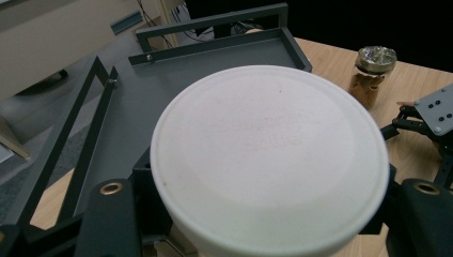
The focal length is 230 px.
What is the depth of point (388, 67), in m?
0.364
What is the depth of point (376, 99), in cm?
44.2
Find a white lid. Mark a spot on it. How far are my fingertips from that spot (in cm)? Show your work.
Where the fingertips would meet: pixel (246, 144), depth ≈ 11.4 cm
White lid: pixel (269, 160), depth ≈ 7.2 cm
Ahead = object depth - fingertip depth = 7.2 - 11.4 = -4.2 cm
Right of the fingertips ≈ 0.4 cm
Down from the fingertips ≈ 0.2 cm
Straight-line distance = sqrt(ahead^2 + right^2 + down^2) = sqrt((-4.2)^2 + 0.4^2 + 0.2^2) = 4.2 cm
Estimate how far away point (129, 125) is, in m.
0.316
